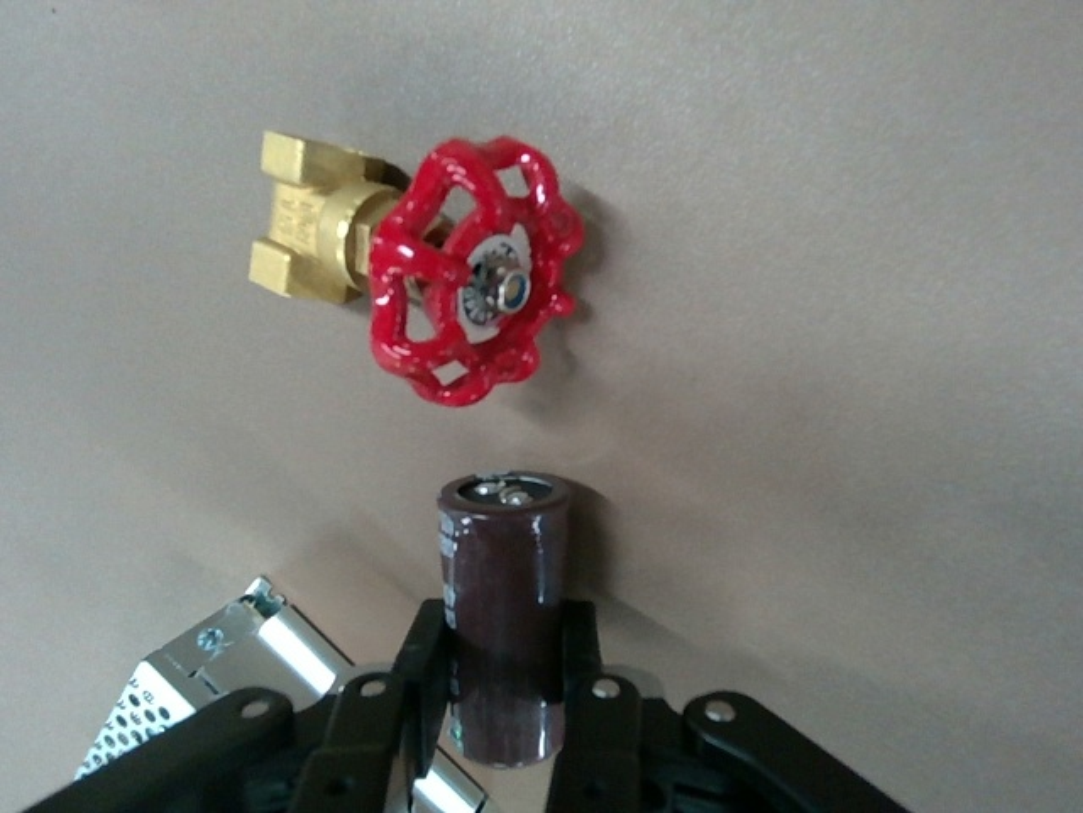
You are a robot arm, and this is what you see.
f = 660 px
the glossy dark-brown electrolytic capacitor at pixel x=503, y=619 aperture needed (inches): 1.0
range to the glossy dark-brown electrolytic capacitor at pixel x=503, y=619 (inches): 5.6
